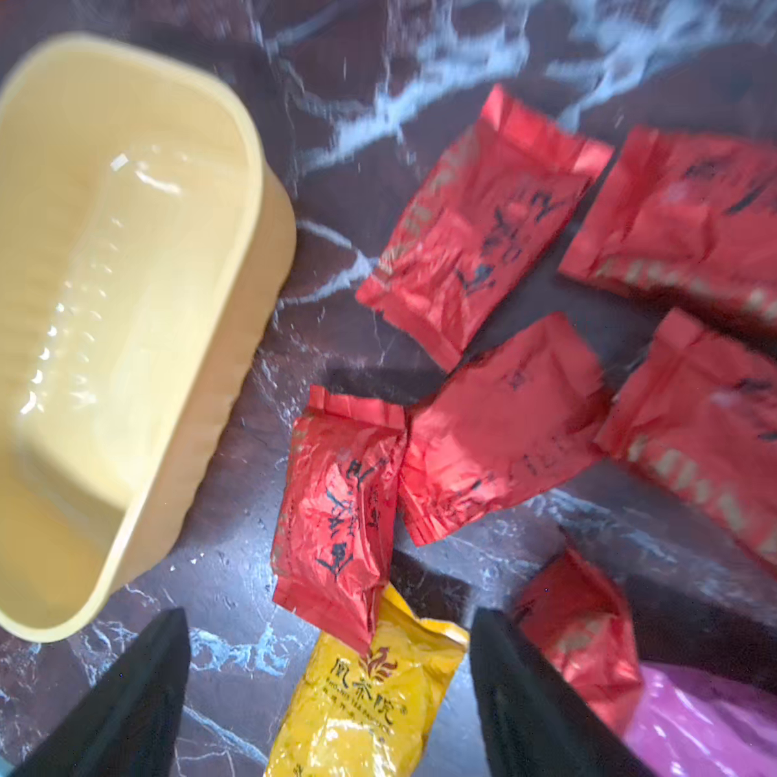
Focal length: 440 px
1. Tell me the sideways distance I'd have to cover to line up with the red tea bag @ 503,432. Give it in mm. Tell me briefly.
Approximately 68 mm to the right.
2. Sighting down the gripper, is the yellow sachet @ 365,702 within 40 mm of that line? Answer yes or no.
No.
3. To get my fingers lined up with the red sachet @ 490,208, which way and how far do I move sideways (mm)? Reply in plain English.
63 mm to the right to line up with the red sachet @ 490,208.
4. For alignment with the red sachet @ 490,208, how much vertical motion in the tool frame does the gripper need (mm)? Tell me briefly.
That's 68 mm up, gripper frame.
5. How far does the TCP still need to travel forward to reach the level of the red sachet @ 490,208 (mm)? Tell me briefly.
About 121 mm, forward only.
6. How deep is the red tea bag @ 503,432 relative to the fingertips, in the gripper's pointing direction (mm)? Tell me briefly.
The red tea bag @ 503,432: 83 mm.
7. what's the forward distance to the yellow sachet @ 365,702 from the fingertips along the tool axis
Give it in mm. Tell me briefly.
About 42 mm.
